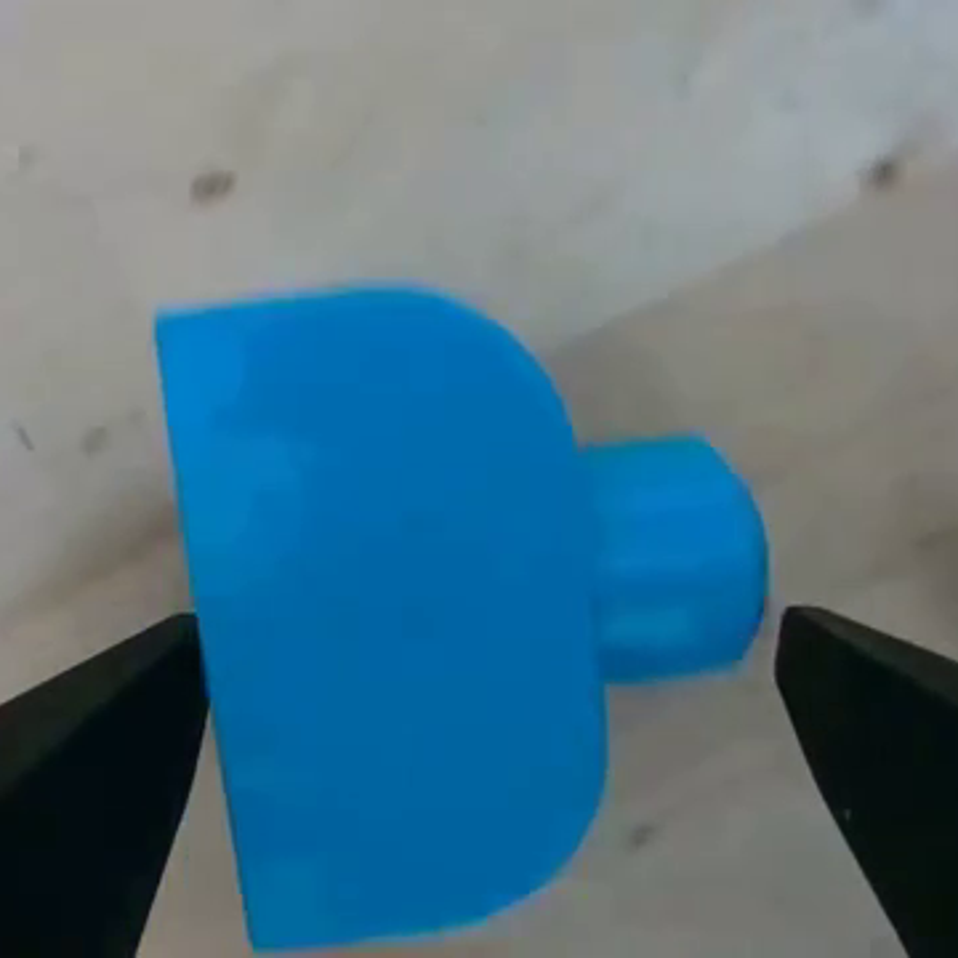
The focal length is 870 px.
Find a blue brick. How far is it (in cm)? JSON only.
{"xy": [389, 613], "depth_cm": 7.7}
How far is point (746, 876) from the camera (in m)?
0.121
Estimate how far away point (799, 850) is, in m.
0.121
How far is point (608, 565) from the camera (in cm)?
8.7
